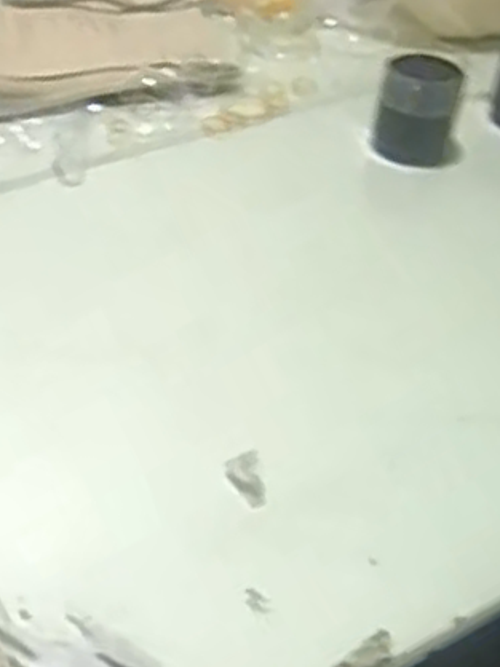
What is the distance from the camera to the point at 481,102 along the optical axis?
3.110 ft

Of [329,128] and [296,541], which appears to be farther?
[329,128]

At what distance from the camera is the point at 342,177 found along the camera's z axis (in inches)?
34.15

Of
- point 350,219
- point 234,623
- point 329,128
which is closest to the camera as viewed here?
point 234,623

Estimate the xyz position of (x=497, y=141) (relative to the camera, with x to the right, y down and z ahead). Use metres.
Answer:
(0.207, -0.161, 0.921)

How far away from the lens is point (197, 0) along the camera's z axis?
1.021m

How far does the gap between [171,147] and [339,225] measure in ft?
0.522

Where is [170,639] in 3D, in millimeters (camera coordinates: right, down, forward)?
(-40, 153, 535)

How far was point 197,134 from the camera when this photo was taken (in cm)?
88.9

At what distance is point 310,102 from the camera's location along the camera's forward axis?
3.061ft

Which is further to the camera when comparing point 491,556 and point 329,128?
point 329,128

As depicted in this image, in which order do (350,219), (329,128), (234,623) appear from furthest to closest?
(329,128) > (350,219) > (234,623)

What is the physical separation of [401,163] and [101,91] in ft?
0.840

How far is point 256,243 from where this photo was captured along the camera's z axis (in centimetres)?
79.1

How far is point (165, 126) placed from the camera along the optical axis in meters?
0.902

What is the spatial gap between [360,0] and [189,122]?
0.843 feet

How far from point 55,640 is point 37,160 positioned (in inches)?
16.92

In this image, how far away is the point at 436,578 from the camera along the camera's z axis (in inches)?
22.52

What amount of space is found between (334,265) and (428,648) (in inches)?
12.35

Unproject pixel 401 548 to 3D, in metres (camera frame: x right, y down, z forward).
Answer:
(0.082, 0.117, 0.587)

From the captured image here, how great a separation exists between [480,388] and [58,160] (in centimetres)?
37.5

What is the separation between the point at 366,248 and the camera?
802 mm
